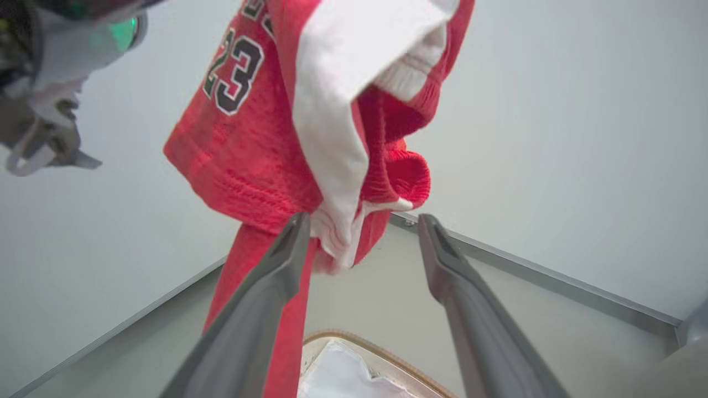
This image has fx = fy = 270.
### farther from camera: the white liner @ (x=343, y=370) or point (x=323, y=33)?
the white liner @ (x=343, y=370)

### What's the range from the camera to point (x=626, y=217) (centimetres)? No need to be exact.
49 centimetres

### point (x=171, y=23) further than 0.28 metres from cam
yes

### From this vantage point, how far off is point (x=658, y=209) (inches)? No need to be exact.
18 inches

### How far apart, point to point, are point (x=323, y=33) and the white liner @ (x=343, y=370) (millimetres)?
473 millimetres

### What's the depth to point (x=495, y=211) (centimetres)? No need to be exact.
64 centimetres

